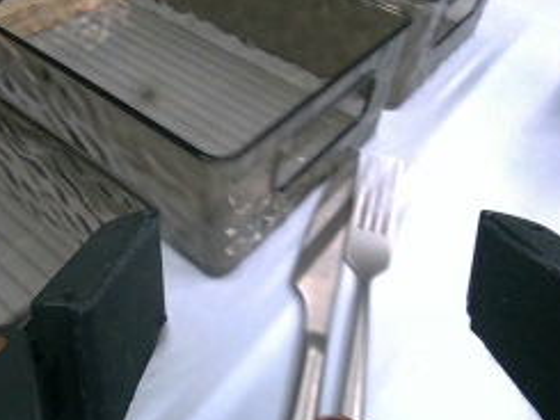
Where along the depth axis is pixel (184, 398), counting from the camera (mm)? 196 millimetres.
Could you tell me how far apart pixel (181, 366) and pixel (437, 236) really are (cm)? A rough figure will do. 15 centimetres.
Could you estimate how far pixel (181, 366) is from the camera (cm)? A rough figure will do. 20 centimetres.
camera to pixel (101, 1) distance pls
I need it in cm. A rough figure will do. 39 centimetres.
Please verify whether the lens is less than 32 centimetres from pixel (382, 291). Yes.
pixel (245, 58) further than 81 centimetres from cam No.
